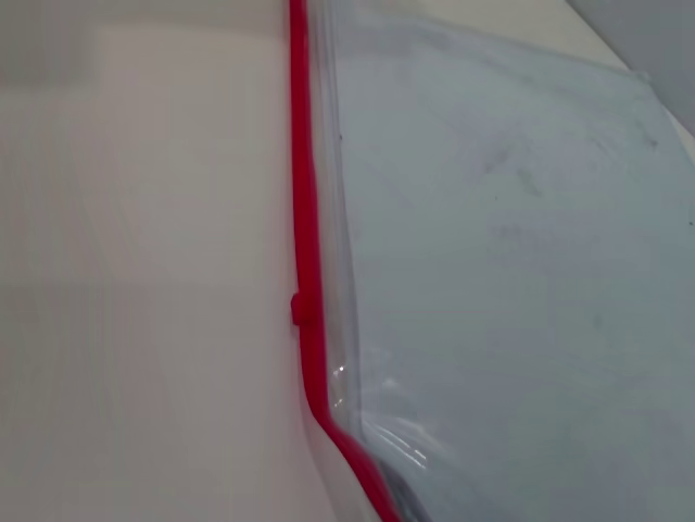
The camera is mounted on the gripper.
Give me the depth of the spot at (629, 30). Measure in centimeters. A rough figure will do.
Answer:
42 centimeters
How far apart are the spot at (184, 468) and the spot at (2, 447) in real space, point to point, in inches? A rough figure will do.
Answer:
2 inches
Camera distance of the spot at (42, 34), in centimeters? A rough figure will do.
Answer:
26 centimeters
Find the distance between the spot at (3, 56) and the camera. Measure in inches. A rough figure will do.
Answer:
10 inches
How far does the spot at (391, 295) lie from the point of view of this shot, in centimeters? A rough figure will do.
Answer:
25 centimeters
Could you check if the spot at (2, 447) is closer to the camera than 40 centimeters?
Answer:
Yes
